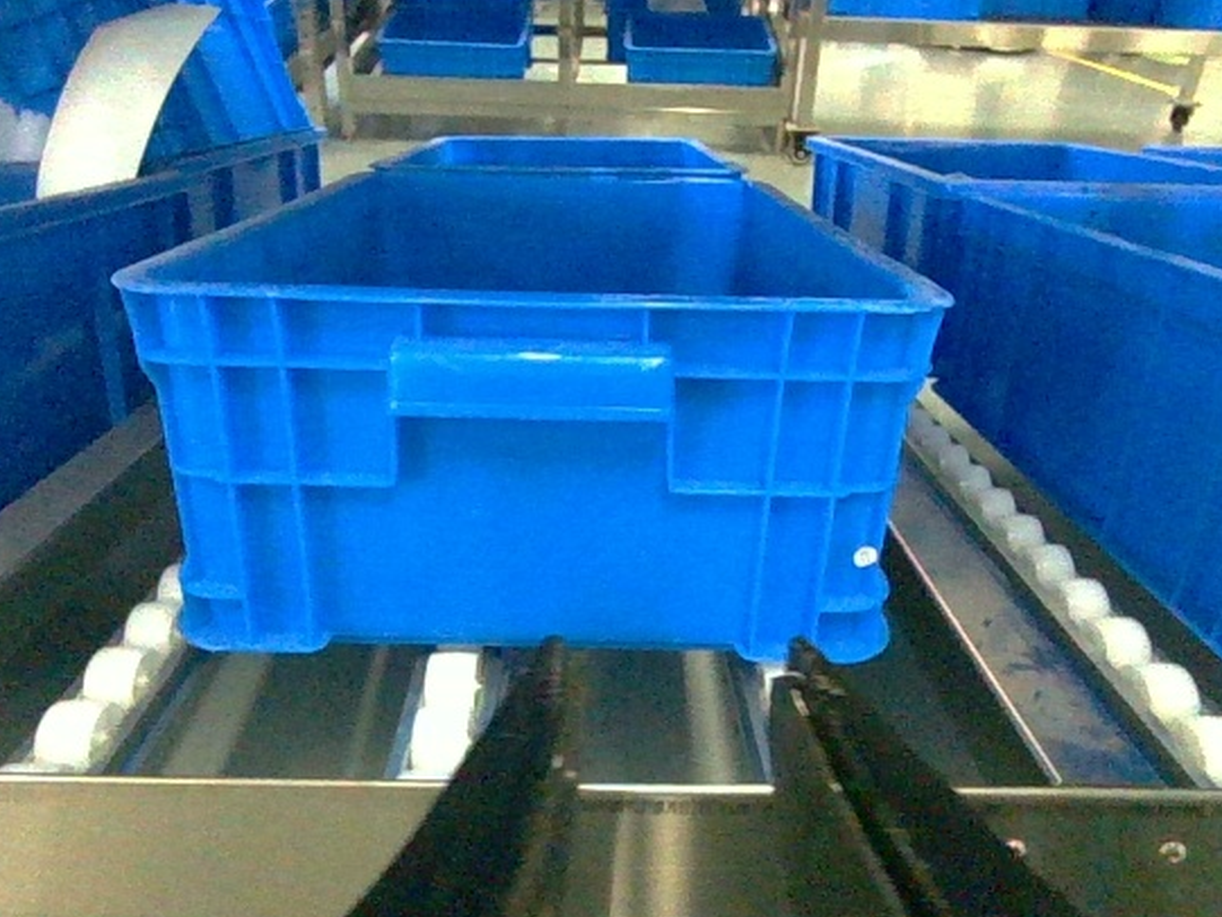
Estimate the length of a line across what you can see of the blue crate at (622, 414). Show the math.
Physical size ≈ 28.5 cm
Edge pixels: (161, 407), (904, 419)
Size in pixels = √((904 − 161)² + (419 − 407)²) = 743 px
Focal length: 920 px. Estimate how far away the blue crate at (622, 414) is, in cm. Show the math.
Distance = focal length × physical size ÷ size in pixels = 920 × 28.5 ÷ 743 = 35.3 cm
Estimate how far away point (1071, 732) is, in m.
0.329
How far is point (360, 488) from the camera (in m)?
0.358
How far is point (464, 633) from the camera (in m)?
0.389
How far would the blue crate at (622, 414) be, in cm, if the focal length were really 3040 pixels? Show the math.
Distance = focal length × physical size ÷ size in pixels = 3040 × 28.5 ÷ 743 = 116.6 cm
